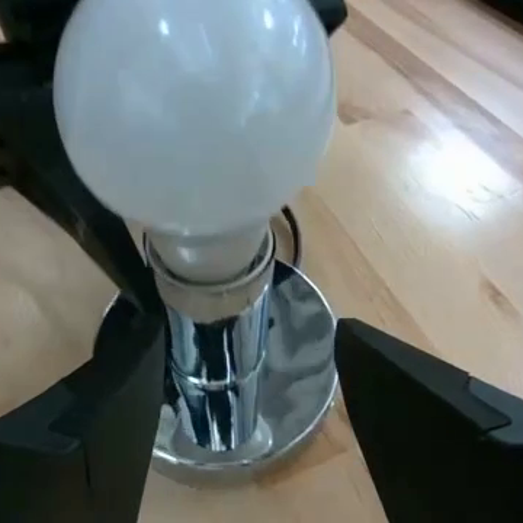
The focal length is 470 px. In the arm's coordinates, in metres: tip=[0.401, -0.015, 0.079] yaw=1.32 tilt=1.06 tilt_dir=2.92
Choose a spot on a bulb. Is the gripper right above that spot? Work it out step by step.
Bulb: pixel (195, 92)
Where the gripper would land: (256, 449)
Offset right in the picture ≈ -0.011 m
Offset up in the picture ≈ 0.011 m
Picture right, in the arm's axes = (cos(yaw), sin(yaw)) = (cos(1.32), sin(1.32)) = (0.248, 0.969)
Picture up, in the arm's axes = (-sin(yaw), cos(yaw)) = (-0.969, 0.248)
Move = offset right × picture right + offset up × picture up = -0.011 × (0.248, 0.969) + 0.011 × (-0.969, 0.248) = (-0.013, -0.008) m
Target = tip + move = (0.401, -0.015) + (-0.013, -0.008) = (0.388, -0.023) m
Length of the move = √((-0.013)² + (-0.008)²) = 0.015 m
Lined up (within 0.02 m)? 0.015 < 0.02, so yes
